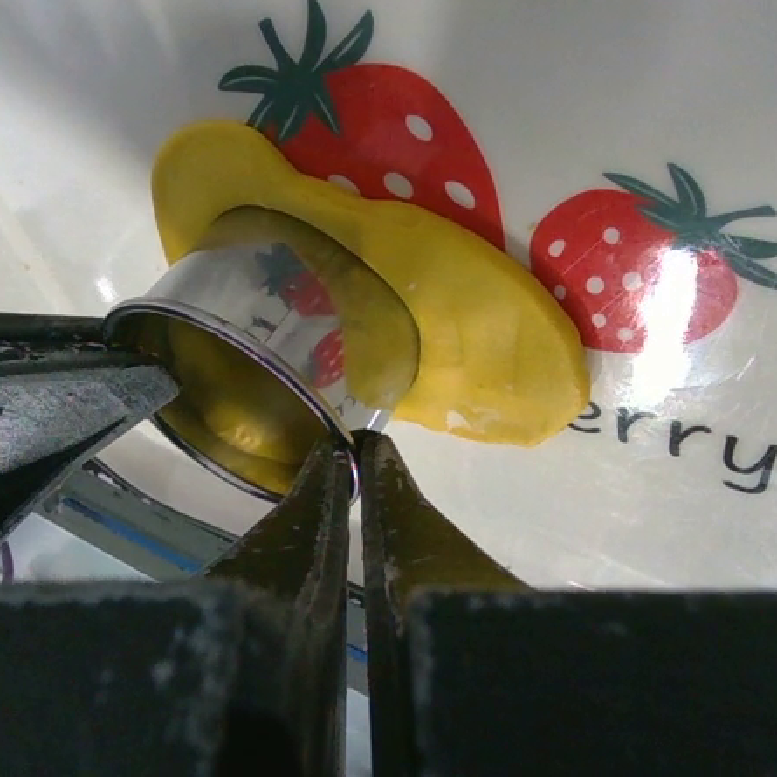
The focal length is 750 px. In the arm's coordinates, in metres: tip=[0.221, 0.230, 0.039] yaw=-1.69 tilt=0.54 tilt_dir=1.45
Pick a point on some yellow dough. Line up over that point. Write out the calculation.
Yellow dough: pixel (500, 388)
Going straight down, the gripper lands at: (397, 392)
Gap right in the picture ≈ 0.020 m
Gap up in the picture ≈ 0.009 m
Picture right, in the arm's axes = (cos(yaw), sin(yaw)) = (cos(-1.69), sin(-1.69)) = (-0.119, -0.993)
Picture up, in the arm's axes = (-sin(yaw), cos(yaw)) = (0.993, -0.119)
Move = gap right * picture right + gap up * picture up = 0.020 * (-0.119, -0.993) + 0.009 * (0.993, -0.119) = (0.007, -0.021) m
New position = tip + move = (0.221, 0.230) + (0.007, -0.021) = (0.228, 0.209) m
Distance to move = sqrt(0.007^2 + (-0.021)^2) = 0.022 m
Lined up already (within 0.02 m)? 0.022 >= 0.02, so no
